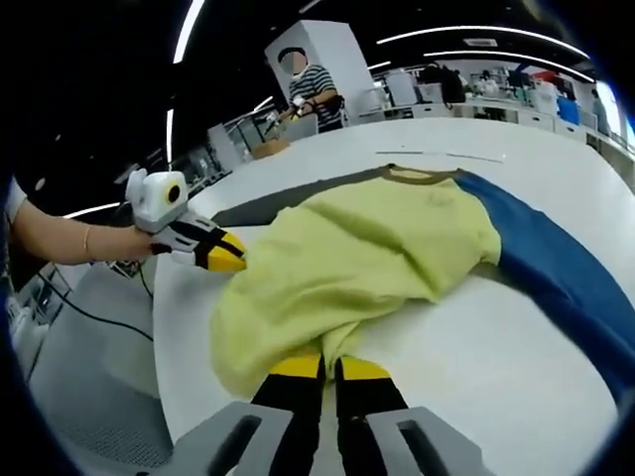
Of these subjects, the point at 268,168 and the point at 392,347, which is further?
the point at 268,168

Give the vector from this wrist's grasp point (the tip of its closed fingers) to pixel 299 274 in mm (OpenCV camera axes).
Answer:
(-32, -41, 29)

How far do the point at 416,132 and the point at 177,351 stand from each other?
745mm

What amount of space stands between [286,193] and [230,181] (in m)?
0.726

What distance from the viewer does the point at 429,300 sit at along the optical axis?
12.7 cm

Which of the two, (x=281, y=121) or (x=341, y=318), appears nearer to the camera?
(x=341, y=318)

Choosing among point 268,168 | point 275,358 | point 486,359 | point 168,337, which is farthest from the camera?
point 268,168

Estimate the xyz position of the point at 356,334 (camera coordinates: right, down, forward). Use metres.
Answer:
(0.019, 0.050, 0.126)

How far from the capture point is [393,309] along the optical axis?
5.04 inches

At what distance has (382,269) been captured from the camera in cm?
14.1

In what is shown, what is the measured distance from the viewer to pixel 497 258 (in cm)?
11.3

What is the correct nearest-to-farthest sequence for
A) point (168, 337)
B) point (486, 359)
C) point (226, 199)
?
point (486, 359) < point (168, 337) < point (226, 199)

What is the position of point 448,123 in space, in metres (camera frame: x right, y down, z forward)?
(0.440, -0.475, 0.547)

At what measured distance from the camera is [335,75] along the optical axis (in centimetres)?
201.4

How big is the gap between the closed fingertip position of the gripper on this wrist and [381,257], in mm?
65

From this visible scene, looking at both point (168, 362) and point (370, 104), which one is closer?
point (168, 362)

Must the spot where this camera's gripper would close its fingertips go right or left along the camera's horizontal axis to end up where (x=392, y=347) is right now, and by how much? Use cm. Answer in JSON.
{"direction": "right", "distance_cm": 2.9}

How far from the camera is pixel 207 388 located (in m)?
0.130

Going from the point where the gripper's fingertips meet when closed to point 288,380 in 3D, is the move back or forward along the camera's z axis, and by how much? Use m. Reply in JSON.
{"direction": "back", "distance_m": 0.050}

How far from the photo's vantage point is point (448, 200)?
15.9 centimetres

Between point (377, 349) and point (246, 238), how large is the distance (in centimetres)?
25.7

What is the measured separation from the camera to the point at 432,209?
158 millimetres

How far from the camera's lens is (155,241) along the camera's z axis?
207 mm

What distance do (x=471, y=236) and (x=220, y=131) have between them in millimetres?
6160

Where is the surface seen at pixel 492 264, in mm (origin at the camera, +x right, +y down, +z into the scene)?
(127, 7, 124)

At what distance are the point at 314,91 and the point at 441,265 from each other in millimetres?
1642

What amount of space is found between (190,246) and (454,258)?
268 millimetres
